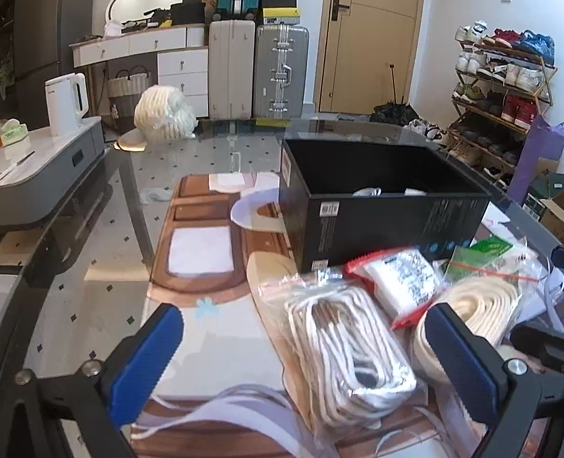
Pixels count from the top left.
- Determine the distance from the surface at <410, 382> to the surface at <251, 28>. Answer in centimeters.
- 194.6 centimeters.
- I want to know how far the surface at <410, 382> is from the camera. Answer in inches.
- 5.1 inches.
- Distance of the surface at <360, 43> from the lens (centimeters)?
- 204.9 centimeters.
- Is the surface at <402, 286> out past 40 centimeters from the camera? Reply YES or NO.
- NO.
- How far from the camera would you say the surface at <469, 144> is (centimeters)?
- 158.9 centimeters.
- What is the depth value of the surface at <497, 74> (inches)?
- 43.4 inches.
